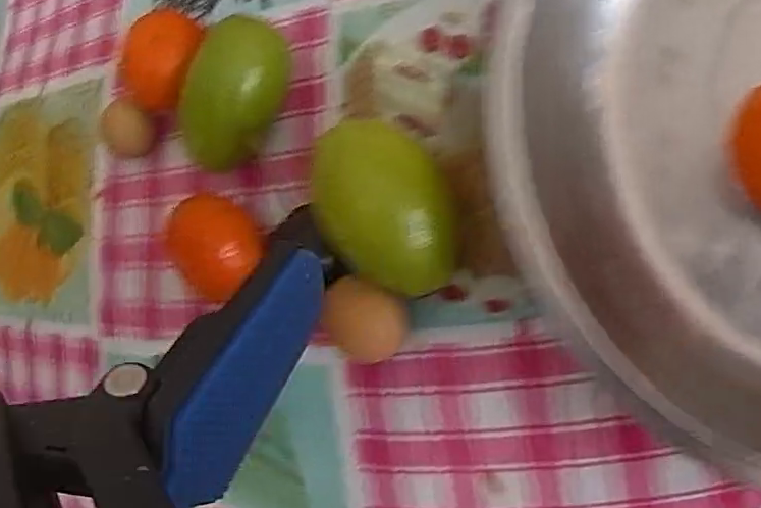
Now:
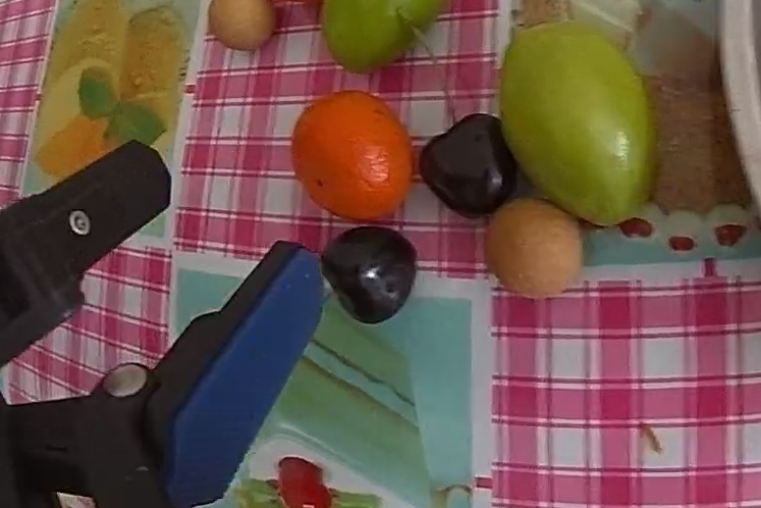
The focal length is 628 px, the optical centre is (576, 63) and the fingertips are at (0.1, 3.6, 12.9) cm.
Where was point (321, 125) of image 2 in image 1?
[183, 222]
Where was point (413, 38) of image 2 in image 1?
[249, 141]
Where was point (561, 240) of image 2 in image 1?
[380, 310]
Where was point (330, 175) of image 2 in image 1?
[194, 265]
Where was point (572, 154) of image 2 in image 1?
[372, 236]
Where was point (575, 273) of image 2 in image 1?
[401, 339]
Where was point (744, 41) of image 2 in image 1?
[505, 123]
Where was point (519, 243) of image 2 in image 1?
[347, 315]
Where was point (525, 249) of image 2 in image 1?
[351, 320]
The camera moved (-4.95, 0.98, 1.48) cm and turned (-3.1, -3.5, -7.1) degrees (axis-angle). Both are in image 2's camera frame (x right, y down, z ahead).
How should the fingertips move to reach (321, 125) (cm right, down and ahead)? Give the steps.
Same point in image 1: (183, 222)
Lens distortion: too large to triangulate
Depth by eye ≈ 15.9 cm
Right of the camera ≈ -6.9 cm
Down from the camera ≈ 1.7 cm
From the fingertips = (right, down, depth) - fingertips = (-6.9, 1.7, 15.9) - (0.1, 3.6, 12.9) = (-7.0, -1.9, 3.0) cm
Between the fingers? no
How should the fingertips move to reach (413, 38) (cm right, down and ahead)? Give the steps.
Same point in image 1: (249, 141)
Lens distortion: too large to triangulate
Depth by eye ≈ 18.3 cm
Right of the camera ≈ -4.9 cm
Down from the camera ≈ -0.7 cm
From the fingertips = (right, down, depth) - fingertips = (-4.9, -0.7, 18.3) - (0.1, 3.6, 12.9) = (-5.0, -4.3, 5.4) cm
Between the fingers? no
